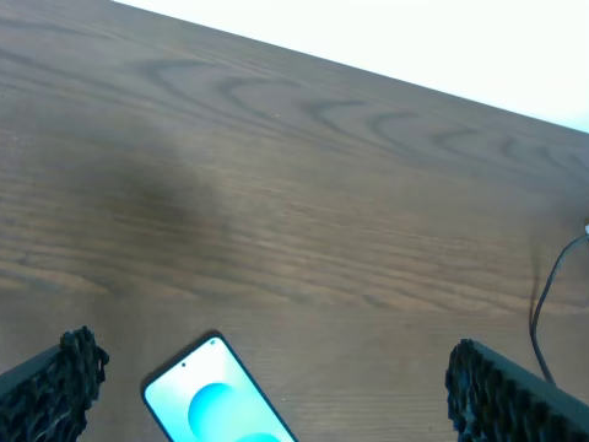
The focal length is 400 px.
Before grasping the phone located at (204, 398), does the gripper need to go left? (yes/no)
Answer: Yes
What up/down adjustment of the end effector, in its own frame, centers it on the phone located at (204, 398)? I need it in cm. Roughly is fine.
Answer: The gripper should go 18 cm down.
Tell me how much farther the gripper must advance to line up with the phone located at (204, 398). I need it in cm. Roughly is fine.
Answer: Estimated 14 cm.
